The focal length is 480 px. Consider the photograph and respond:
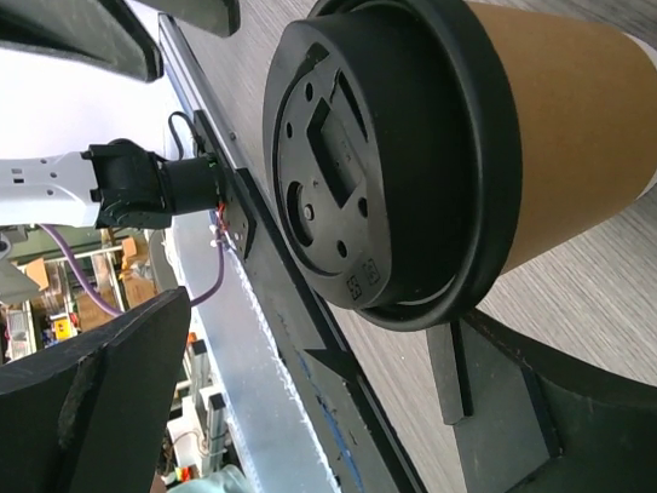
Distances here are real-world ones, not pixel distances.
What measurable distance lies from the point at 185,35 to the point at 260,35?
261mm

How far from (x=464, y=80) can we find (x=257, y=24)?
34.8 cm

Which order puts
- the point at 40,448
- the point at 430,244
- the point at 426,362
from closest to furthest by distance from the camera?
the point at 40,448 → the point at 430,244 → the point at 426,362

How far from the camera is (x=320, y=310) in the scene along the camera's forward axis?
42.1cm

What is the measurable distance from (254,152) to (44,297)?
3866 millimetres

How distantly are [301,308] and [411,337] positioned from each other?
6.41 inches

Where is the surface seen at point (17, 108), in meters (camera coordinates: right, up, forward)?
(-0.471, 0.209, 0.697)

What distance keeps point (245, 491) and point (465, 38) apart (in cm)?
105.5

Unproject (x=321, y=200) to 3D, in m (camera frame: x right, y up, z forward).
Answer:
(-0.002, 0.012, 0.120)

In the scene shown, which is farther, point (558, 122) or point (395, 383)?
point (395, 383)

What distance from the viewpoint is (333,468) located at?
0.44m

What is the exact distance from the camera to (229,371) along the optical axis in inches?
30.51

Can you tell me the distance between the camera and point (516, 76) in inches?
3.79

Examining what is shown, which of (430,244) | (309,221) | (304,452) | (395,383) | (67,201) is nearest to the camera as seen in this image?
(430,244)

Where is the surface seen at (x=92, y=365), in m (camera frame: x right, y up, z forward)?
(-0.044, -0.022, 0.087)

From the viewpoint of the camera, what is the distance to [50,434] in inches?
2.87

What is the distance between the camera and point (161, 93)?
791mm

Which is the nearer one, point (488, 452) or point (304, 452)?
point (488, 452)

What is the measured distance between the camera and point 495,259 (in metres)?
0.09

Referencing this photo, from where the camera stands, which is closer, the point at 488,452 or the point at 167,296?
the point at 488,452

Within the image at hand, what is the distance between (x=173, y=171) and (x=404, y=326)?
0.46 metres

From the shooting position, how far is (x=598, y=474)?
0.06m

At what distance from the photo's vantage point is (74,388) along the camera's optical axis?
8.0 centimetres
